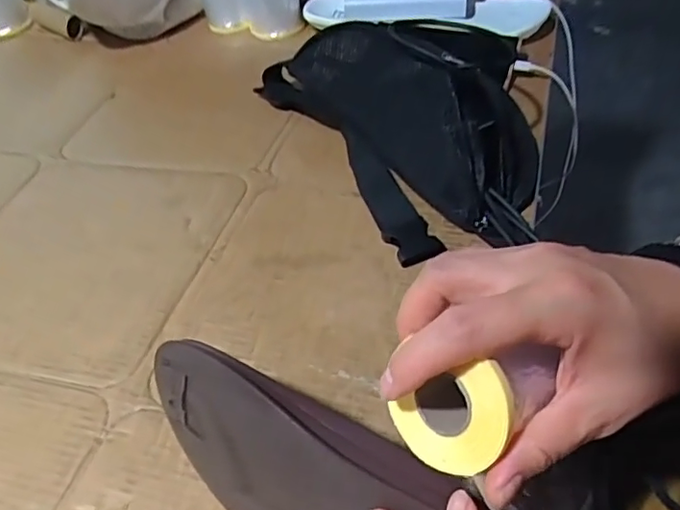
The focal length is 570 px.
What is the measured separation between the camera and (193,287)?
45.0 centimetres

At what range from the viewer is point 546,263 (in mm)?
220

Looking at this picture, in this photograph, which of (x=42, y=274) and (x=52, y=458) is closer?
(x=52, y=458)

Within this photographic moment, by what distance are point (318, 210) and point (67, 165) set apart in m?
0.287

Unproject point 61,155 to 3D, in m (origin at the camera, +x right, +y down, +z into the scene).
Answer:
(-0.292, -0.104, 0.614)

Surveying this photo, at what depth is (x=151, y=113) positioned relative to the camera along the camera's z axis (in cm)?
63.4

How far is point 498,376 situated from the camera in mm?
210

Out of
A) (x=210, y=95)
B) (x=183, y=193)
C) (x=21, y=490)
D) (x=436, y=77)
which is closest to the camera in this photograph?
(x=21, y=490)

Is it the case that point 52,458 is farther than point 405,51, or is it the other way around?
point 405,51

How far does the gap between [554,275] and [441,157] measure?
260mm

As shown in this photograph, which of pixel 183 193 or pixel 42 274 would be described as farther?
pixel 183 193

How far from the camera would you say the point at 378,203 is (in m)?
0.497

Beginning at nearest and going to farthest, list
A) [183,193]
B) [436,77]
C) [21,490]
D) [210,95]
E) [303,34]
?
[21,490], [436,77], [183,193], [210,95], [303,34]

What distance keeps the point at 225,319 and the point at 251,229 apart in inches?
3.73

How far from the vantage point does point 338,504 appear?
0.843 feet

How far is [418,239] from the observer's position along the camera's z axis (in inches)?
18.11

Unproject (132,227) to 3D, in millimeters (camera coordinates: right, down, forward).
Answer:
(-183, -24, 509)

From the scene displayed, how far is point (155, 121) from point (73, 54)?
0.262 metres

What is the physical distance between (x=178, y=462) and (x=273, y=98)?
397mm

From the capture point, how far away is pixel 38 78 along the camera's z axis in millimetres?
736

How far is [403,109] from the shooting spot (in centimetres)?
49.1

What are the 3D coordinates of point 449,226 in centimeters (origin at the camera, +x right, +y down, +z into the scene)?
(9.3, -2.4, 47.4)

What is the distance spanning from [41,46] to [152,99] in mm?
280
